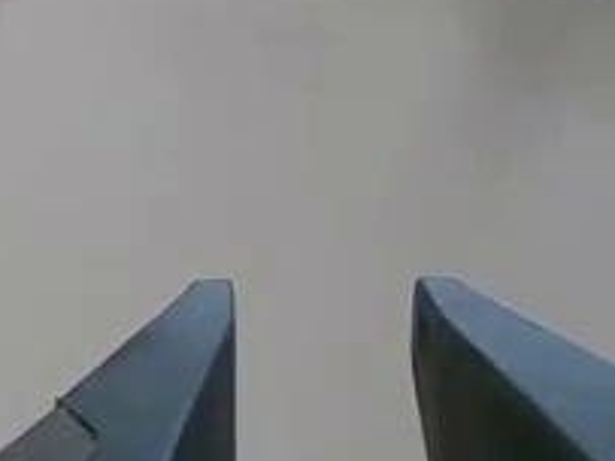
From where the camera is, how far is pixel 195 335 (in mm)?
88

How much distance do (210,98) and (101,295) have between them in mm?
160

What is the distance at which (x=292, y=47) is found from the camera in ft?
1.851

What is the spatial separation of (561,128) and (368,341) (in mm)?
196

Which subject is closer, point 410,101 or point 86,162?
point 86,162

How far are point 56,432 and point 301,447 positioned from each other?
278 millimetres

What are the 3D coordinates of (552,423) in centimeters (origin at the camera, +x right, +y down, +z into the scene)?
(1.8, 1.4, 7.4)

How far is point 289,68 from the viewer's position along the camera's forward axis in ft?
1.787

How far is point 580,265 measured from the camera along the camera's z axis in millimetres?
433

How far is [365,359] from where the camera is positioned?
0.377 meters

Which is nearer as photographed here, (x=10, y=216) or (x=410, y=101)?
(x=10, y=216)

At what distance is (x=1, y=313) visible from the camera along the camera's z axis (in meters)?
0.378

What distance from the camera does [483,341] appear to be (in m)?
0.089

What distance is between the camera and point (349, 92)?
532 millimetres

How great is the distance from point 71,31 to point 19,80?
0.202ft

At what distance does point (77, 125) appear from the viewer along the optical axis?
19.12 inches

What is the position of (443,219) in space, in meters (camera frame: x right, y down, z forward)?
(0.060, -0.005, 0.450)

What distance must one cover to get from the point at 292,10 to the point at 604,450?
55.6 centimetres

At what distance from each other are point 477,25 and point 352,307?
272mm

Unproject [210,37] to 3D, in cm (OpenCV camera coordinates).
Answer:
(-5.8, -11.3, 56.8)

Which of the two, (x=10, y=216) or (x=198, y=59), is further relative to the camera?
(x=198, y=59)
